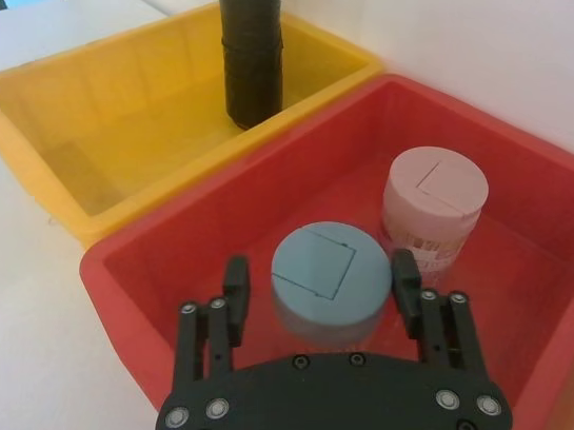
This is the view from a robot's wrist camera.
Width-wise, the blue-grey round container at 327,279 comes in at 0.05m.
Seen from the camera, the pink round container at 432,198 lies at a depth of 0.20m.
